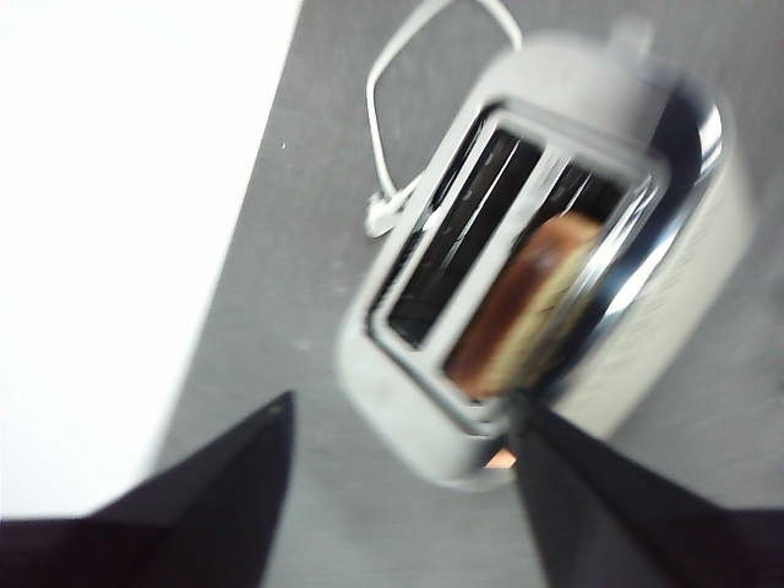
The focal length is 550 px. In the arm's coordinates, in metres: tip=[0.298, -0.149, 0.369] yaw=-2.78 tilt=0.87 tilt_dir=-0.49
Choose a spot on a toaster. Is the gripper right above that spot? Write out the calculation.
Toaster: at (588, 92)
Going straight down, the gripper lands at: (707, 428)
Offset right in the picture ≈ 0.001 m
Offset up in the picture ≈ 0.171 m
Picture right, in the arm's axes = (cos(yaw), sin(yaw)) = (cos(-2.78), sin(-2.78)) = (-0.935, -0.354)
Picture up, in the arm's axes = (-sin(yaw), cos(yaw)) = (0.354, -0.935)
Move = offset right × picture right + offset up × picture up = 0.001 × (-0.935, -0.354) + 0.171 × (0.354, -0.935) = (0.060, -0.160) m
New position = tip + move = (0.298, -0.149) + (0.060, -0.160) = (0.358, -0.309) m
Length of the move = √(0.060² + (-0.160)²) = 0.171 m
Lined up (within 0.02 m)? 0.171 ≥ 0.02, so no
